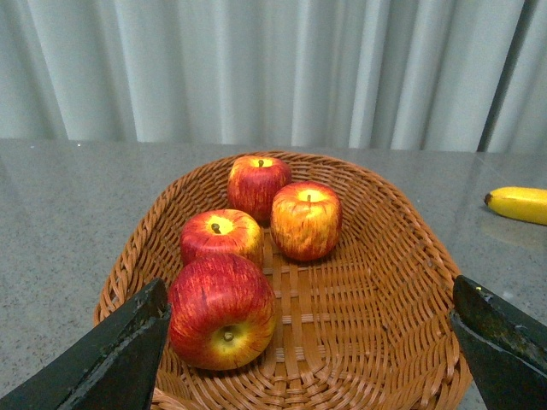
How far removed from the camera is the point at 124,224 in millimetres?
406

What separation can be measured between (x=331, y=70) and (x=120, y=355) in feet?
2.055

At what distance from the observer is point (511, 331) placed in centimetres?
7.5

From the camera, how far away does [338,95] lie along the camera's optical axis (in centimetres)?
63.6

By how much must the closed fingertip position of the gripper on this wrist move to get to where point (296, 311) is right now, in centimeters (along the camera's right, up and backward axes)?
(1.0, -6.1, -17.6)

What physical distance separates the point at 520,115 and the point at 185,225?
2.129ft

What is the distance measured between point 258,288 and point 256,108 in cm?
50.2

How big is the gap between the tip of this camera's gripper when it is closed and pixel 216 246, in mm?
158

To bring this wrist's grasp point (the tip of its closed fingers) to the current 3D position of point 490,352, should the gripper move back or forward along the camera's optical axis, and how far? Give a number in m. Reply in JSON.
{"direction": "back", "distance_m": 0.019}

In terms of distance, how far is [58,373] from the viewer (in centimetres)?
6.5

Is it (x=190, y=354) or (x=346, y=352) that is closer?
(x=190, y=354)

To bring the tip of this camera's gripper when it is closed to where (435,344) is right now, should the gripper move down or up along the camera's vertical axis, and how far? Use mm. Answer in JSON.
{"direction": "down", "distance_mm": 60}

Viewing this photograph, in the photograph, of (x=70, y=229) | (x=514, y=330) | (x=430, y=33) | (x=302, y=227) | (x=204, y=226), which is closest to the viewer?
(x=514, y=330)

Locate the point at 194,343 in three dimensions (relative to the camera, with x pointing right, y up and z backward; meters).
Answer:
(-0.046, -0.078, -0.198)

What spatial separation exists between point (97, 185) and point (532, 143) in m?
0.774

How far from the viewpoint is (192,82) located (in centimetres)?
63.5

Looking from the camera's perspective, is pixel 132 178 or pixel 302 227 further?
pixel 132 178

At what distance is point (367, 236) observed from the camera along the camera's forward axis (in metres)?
0.340

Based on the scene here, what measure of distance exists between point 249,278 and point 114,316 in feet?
0.430

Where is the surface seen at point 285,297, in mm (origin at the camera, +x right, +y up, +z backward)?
(11, -74, -290)

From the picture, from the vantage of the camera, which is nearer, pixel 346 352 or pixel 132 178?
pixel 346 352

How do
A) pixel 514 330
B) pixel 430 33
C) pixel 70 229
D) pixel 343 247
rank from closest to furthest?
1. pixel 514 330
2. pixel 343 247
3. pixel 70 229
4. pixel 430 33

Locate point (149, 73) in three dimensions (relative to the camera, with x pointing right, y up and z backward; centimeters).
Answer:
(-21.8, 24.0, -59.6)

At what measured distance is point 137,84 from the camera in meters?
0.604

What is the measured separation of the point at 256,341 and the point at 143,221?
0.480ft

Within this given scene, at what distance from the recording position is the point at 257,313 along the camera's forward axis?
0.207 m

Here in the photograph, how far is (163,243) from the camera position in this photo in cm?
29.4
